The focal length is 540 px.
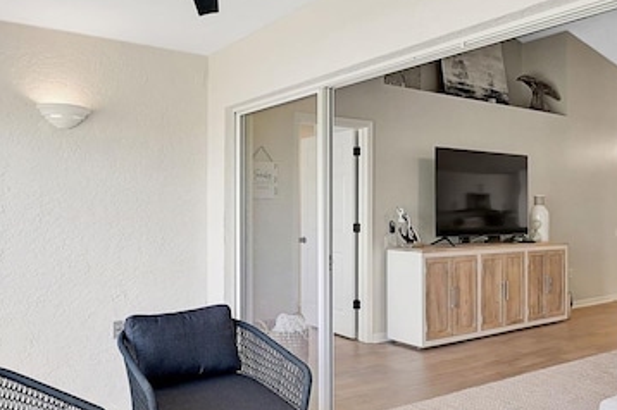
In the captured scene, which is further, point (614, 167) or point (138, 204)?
point (614, 167)

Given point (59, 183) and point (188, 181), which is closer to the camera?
point (59, 183)

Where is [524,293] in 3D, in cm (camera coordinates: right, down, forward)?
(206, 87, 570)

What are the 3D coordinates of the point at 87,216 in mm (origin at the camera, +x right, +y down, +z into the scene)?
(-1447, 73, 3302)

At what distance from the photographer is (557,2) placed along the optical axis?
79.7 inches

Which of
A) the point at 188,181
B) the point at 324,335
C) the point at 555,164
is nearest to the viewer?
the point at 324,335

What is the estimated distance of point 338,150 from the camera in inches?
200

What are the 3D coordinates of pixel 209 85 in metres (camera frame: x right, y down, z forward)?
(-0.75, -0.89, 3.92)

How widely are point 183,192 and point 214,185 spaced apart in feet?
0.76

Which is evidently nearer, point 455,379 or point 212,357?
point 212,357

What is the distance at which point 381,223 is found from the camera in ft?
17.1

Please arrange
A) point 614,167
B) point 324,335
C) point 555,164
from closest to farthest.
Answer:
point 324,335 < point 614,167 < point 555,164

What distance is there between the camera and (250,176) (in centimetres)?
376

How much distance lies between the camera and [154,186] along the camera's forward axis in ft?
11.9

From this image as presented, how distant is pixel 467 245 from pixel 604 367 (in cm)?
151

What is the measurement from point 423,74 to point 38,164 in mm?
3764

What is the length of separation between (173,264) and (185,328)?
46.5 inches

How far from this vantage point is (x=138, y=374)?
7.08ft

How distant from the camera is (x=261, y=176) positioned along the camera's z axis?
3739 mm

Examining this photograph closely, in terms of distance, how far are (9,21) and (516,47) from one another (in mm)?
5182

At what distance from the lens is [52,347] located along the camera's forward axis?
315 centimetres

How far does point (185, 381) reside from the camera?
255cm

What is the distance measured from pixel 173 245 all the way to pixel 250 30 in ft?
5.12
